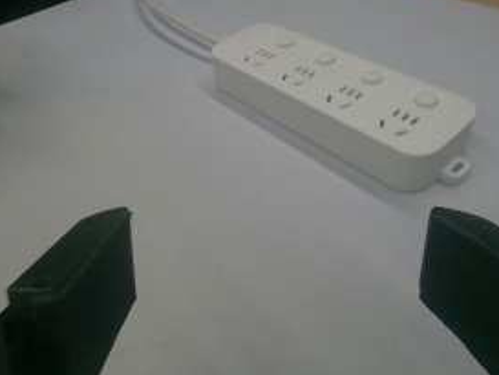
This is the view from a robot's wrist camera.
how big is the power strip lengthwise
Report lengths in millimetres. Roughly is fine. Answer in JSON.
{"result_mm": 194}

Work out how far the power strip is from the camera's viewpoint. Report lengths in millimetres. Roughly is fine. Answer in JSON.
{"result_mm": 241}

